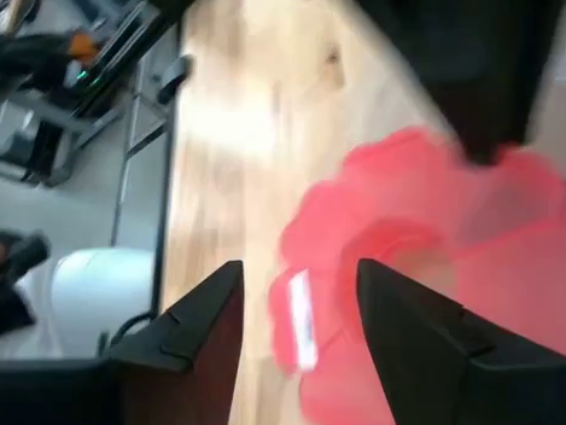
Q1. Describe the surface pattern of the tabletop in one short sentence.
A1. It is light wood with visible grain and a dark knot.

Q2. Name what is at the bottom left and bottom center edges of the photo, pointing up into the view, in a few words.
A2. Black gripper fingers

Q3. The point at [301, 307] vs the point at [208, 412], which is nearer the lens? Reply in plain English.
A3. The nearer one is the point at [208, 412].

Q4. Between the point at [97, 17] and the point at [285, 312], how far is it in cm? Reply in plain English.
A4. It comes to 227 centimeters.

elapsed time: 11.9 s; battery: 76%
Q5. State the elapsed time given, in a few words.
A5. 11.9 s

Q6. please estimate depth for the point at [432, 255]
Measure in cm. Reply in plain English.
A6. About 17 centimeters.

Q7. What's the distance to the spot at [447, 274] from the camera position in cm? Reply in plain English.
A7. Estimated at 16 centimeters.

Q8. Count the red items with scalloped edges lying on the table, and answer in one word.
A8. One

